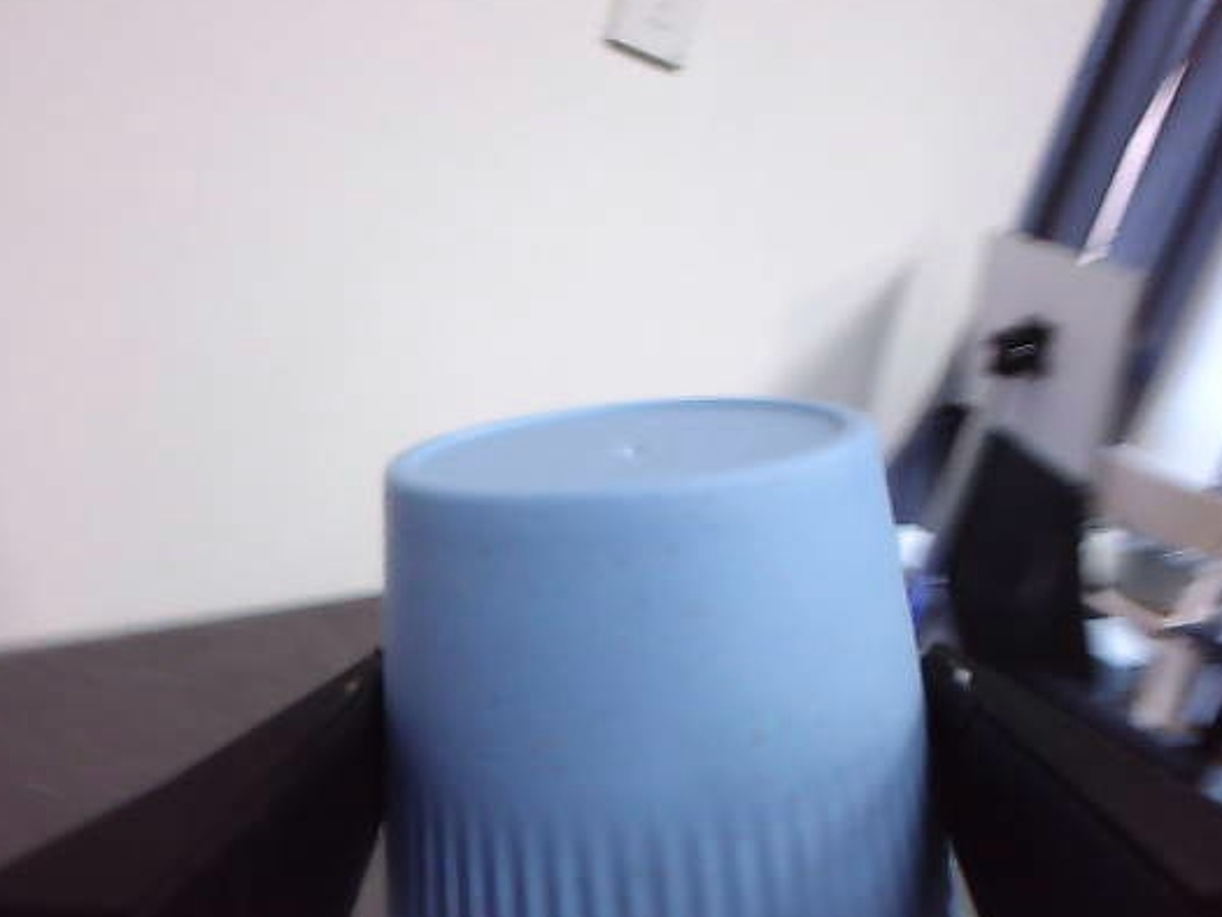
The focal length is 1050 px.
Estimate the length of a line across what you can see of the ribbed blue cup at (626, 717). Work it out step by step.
True size: about 5.7 cm
Edge pixels: (386, 723), (926, 710)
Size in pixels = sqrt((926 - 386)^2 + (723 - 710)^2) = 540 px
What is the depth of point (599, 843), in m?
0.093
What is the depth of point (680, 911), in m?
0.093
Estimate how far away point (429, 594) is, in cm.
10.0
